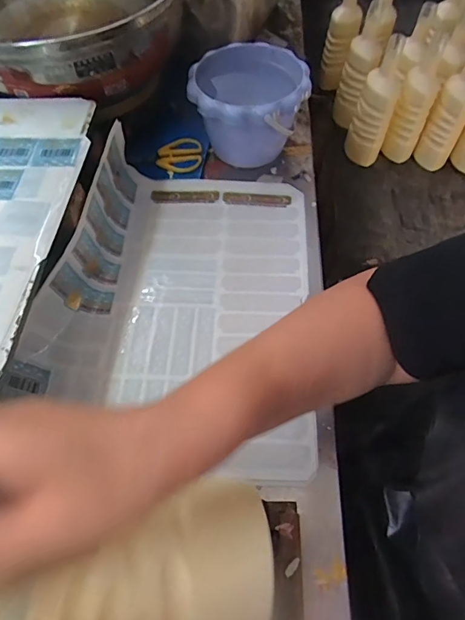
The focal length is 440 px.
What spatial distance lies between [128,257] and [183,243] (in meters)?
0.073

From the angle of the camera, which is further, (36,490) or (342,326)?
(342,326)

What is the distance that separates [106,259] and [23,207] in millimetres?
135

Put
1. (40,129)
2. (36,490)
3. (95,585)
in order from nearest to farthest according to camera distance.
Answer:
(36,490) → (95,585) → (40,129)

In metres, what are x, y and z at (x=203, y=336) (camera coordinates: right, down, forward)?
(-0.033, 0.030, 0.497)

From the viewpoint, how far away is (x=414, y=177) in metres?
1.007

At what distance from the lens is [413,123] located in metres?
0.951

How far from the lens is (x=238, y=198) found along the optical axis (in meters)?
0.605

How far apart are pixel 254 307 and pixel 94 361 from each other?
7.41 inches

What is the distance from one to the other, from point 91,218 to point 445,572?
1.486 ft

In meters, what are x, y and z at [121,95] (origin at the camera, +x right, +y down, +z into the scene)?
(-0.137, -0.265, 0.543)

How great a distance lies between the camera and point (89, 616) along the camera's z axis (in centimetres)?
24.1

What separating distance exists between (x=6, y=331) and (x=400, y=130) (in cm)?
91.1

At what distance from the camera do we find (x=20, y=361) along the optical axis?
445mm

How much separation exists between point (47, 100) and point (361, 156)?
0.724m

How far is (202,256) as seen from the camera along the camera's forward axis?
55.6cm

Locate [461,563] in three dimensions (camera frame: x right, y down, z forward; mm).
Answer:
(145, 162, 279)

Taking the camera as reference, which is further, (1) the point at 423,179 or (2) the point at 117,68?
(1) the point at 423,179

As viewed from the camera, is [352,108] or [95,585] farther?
[352,108]

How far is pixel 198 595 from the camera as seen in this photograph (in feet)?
0.852

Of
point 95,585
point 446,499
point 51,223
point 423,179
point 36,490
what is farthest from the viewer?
point 423,179

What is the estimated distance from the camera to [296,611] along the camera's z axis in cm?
33.7

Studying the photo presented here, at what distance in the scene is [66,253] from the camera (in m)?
0.462
